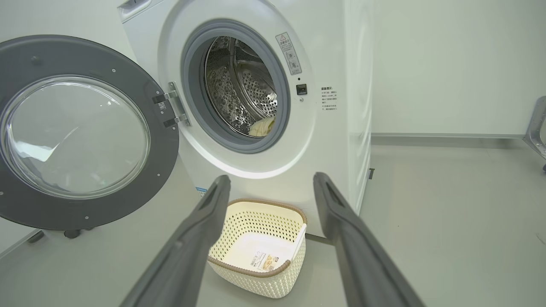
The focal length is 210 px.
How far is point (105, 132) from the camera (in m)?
0.49
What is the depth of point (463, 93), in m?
0.81
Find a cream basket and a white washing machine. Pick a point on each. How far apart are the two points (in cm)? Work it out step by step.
Cream basket: at (257, 254), depth ~ 64.8 cm
White washing machine: at (296, 52), depth ~ 40.3 cm
Difference across the image ~ 51.3 cm
Depth difference = 64.8 - 40.3 = 24.5 cm
Straight-line distance = sqrt(difference across the image**2 + depth difference**2) = sqrt(51.3**2 + 24.5**2) = 56.9 cm
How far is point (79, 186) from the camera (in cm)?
47.5
